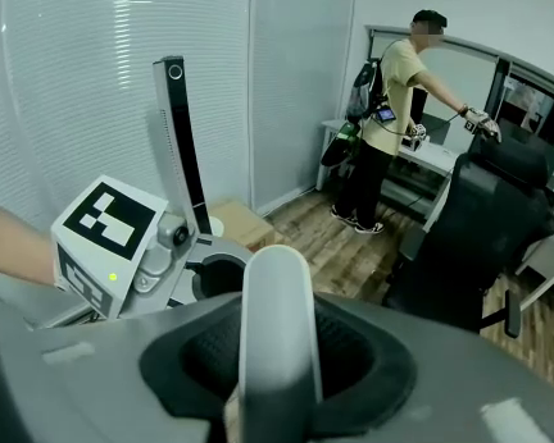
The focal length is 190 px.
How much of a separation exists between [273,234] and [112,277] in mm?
1074

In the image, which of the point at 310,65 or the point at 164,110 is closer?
the point at 164,110

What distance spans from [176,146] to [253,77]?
72.6 cm

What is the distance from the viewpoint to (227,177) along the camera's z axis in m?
1.31

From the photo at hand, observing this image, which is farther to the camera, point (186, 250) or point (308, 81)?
point (308, 81)

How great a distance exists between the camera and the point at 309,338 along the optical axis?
0.08 m

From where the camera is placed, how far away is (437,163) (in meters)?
1.18

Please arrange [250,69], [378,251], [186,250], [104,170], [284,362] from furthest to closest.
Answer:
[378,251], [250,69], [104,170], [186,250], [284,362]

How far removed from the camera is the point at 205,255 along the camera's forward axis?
0.18 m

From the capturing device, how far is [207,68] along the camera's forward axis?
2.647 feet

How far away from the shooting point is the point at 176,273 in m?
0.16

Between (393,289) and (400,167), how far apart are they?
2.75 metres

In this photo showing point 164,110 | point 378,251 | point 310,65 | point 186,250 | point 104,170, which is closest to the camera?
point 186,250

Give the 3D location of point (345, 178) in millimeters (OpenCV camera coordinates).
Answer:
(897, -549, 2415)

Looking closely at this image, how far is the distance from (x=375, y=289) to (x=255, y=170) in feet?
4.13

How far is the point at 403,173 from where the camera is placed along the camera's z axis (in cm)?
259.8

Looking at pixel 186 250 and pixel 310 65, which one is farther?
pixel 310 65

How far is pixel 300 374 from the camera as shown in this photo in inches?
2.92

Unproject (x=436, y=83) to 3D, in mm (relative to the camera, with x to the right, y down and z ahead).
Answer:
(879, -726, 723)

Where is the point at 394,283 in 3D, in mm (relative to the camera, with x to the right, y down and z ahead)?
(562, 311, 851)

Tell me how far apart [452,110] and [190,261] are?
2441mm

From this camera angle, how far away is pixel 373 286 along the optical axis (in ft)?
4.34

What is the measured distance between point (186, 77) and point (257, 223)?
2.941 ft
